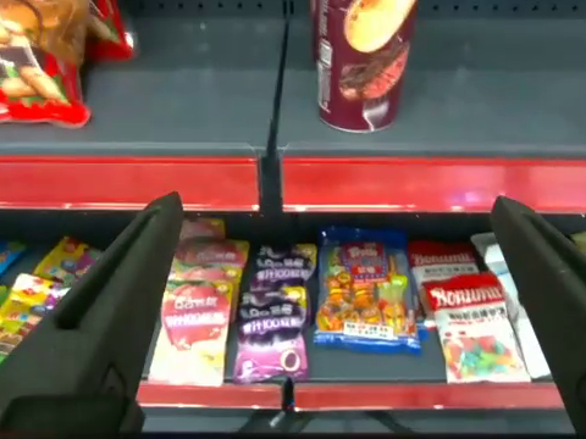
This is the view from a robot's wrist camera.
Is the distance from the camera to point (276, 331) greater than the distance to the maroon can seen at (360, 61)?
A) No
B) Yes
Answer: B)
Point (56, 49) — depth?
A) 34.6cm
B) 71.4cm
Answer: A)
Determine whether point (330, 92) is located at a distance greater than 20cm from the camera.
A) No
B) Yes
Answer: B)
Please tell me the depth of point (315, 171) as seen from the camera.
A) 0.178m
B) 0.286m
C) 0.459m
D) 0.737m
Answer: B)
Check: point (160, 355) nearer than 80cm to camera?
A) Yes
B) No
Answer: A)
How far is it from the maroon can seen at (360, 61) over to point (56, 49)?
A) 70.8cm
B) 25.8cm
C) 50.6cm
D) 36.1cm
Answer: B)
